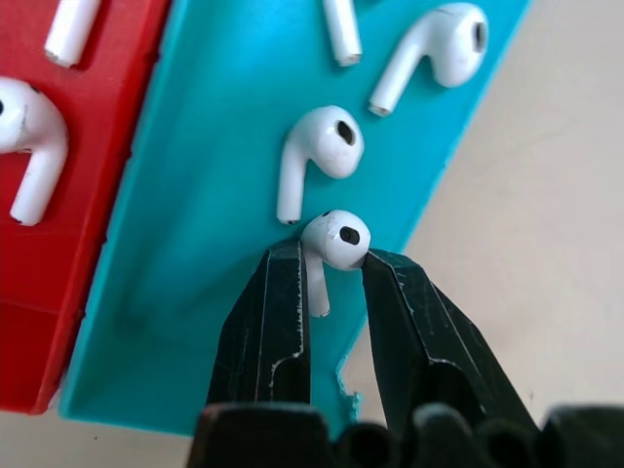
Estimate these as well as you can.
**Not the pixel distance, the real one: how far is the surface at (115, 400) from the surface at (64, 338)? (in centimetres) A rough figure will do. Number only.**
2

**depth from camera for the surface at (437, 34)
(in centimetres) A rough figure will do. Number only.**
9

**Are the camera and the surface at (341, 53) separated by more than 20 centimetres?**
no

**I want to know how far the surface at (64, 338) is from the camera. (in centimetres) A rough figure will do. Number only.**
7

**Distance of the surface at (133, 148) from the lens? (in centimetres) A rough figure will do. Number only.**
7

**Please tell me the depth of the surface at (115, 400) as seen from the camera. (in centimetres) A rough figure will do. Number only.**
8

